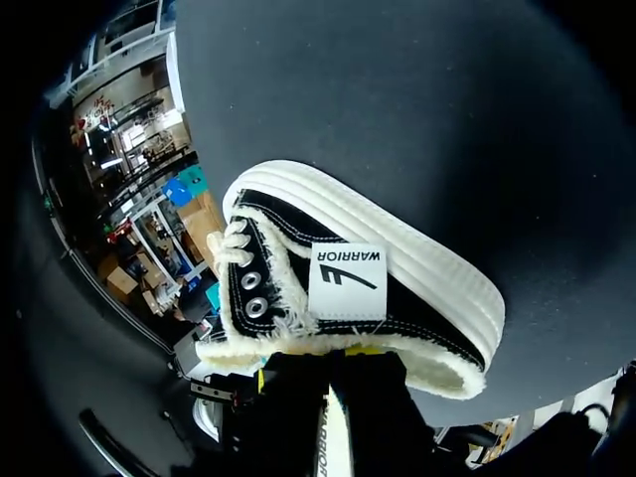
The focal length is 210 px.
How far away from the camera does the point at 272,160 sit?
6.58 inches

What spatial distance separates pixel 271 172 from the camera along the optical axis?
0.145m

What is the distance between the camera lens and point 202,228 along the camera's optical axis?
2.406 feet

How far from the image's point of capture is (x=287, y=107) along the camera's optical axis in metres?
0.117

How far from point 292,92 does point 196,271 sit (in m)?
3.141

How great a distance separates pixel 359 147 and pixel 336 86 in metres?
0.038

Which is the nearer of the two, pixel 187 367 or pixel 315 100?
pixel 315 100

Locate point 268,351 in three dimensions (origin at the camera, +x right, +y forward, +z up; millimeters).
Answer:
(-26, 77, -40)

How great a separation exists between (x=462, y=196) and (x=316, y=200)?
0.081 meters

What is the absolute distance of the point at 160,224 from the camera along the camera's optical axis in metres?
1.894

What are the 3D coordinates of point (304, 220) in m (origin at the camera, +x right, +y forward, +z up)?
(-0.016, 0.118, 0.019)

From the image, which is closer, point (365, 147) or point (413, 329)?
point (413, 329)

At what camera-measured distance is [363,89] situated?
0.257 ft

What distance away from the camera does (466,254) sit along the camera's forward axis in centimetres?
9.3

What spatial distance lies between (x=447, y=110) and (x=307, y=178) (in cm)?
9.6

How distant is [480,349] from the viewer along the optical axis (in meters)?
0.071

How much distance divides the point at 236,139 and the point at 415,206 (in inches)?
8.03

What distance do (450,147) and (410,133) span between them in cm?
2.0

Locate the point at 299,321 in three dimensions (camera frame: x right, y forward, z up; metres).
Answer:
(-0.013, 0.082, -0.028)

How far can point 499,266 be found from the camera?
8.1 cm

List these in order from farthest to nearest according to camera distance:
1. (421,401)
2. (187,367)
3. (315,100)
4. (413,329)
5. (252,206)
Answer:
(187,367), (421,401), (252,206), (315,100), (413,329)

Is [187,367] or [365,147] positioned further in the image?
[187,367]

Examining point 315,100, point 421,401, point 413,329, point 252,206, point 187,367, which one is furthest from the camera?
point 187,367
